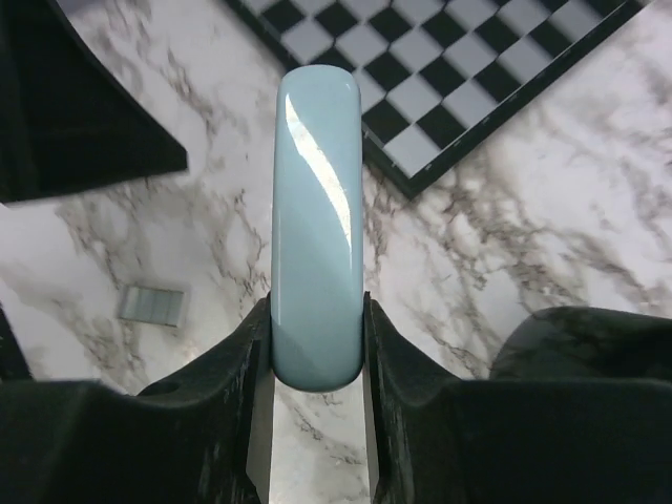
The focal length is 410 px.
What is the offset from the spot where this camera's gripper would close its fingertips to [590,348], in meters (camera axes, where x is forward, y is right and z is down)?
(0.103, 0.162, 0.038)

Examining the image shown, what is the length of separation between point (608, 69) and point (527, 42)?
94 mm

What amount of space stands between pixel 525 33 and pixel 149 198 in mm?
380

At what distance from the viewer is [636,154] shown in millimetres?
385

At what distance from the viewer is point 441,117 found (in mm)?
364

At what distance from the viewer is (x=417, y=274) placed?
1.159 ft

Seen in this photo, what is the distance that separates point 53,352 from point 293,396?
0.20 meters

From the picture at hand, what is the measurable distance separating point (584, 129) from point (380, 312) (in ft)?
1.21

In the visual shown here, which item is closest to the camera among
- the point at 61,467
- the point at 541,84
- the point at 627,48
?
the point at 61,467

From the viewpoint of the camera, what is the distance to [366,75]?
14.59 inches

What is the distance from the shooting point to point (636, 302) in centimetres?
35.3

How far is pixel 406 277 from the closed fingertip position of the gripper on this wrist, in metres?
0.21

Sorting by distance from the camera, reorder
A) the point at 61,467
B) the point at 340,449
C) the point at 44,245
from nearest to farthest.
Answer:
the point at 61,467, the point at 340,449, the point at 44,245

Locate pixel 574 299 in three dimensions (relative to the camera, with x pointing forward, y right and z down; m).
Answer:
(0.352, 0.203, 0.039)

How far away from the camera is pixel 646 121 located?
39.3cm

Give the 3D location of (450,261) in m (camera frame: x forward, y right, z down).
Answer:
(0.356, 0.097, 0.007)

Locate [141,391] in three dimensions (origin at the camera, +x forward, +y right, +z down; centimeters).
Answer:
(7.1, -3.4, 2.4)

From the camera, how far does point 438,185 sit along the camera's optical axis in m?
0.37

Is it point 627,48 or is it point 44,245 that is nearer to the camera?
point 44,245

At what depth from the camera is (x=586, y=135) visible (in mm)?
388

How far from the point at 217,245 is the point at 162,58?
0.20m

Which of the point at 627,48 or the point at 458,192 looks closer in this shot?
the point at 458,192

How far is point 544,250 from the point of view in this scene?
1.185 feet

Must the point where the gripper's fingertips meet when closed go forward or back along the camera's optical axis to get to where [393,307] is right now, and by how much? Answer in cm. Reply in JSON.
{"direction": "forward", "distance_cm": 19.7}

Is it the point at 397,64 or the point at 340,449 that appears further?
the point at 397,64

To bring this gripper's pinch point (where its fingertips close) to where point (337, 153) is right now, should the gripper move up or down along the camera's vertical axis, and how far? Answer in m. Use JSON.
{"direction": "up", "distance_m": 0.051}

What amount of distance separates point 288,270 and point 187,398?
0.06 m
